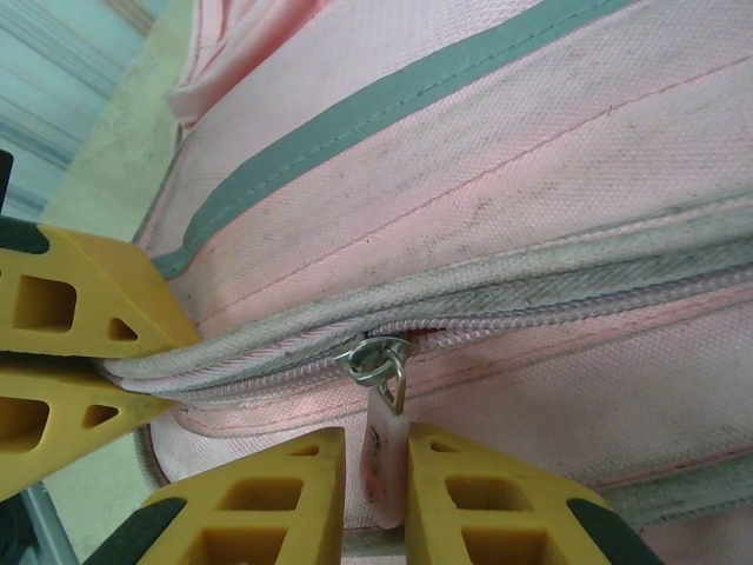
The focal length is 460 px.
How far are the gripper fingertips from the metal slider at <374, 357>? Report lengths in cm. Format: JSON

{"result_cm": 2.2}

